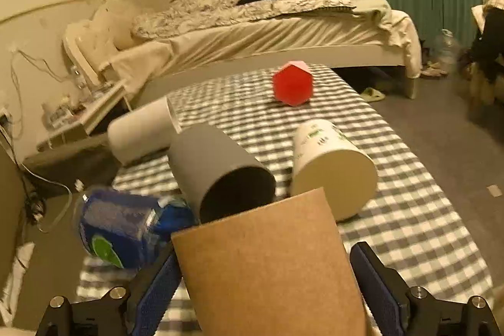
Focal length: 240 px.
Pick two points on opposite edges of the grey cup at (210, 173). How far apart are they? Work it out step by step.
True size ≈ 6.4 cm
Edge pixels: (180, 189), (250, 154)
Apparent size = √((250 − 180)² + (189 − 154)²) = 78 px
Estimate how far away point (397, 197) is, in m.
0.20
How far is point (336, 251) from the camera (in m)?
0.09
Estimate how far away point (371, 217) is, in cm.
19.3
